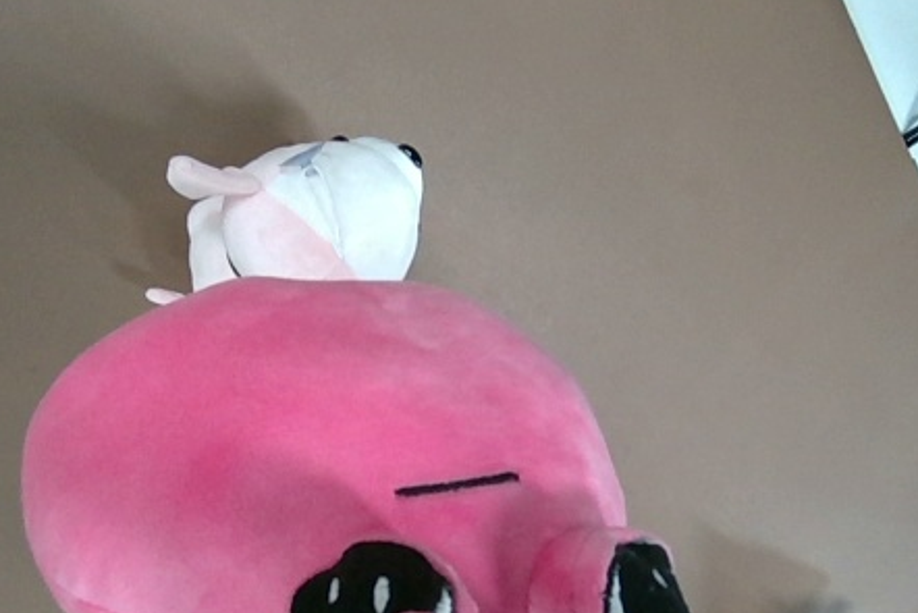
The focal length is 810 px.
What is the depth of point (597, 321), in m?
0.670
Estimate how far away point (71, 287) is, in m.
0.515
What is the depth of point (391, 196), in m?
0.414
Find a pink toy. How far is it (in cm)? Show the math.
Location: (268, 445)
Endpoints: (24, 491), (624, 518)
Size in the image = sqrt((624 - 24)^2 + (518 - 491)^2) = 601 px
Physical size ≈ 15.9 cm
Depth = focal length * physical size / size in the image = 810 * 15.9 / 601 = 21.4 cm
